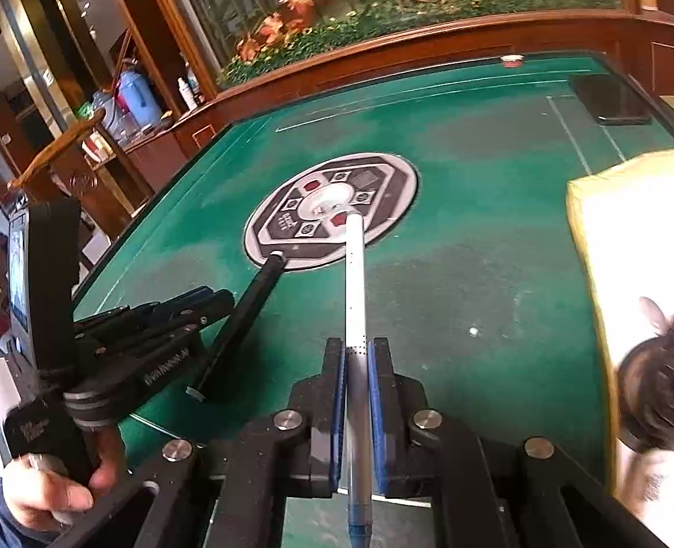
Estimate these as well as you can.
distance the pen at (355, 328) and point (398, 400)
Report lengths in centimetres.
4.5 cm

Looking at this photo, what's the depth of point (572, 82), in centimetres?
37.1 cm

Please tell me the depth of the yellow bin at (587, 221) as seen from the camera. Report lengths in centimetres.
18.3 cm

Distance of the pen at (355, 328) from the lens, in centimetres?
13.0 cm

the camera and point (396, 537) less than 24 cm apart? Answer yes or no.
yes

Depth order question: does point (215, 448) come after point (436, 372) going away from the camera? Answer yes or no.
no

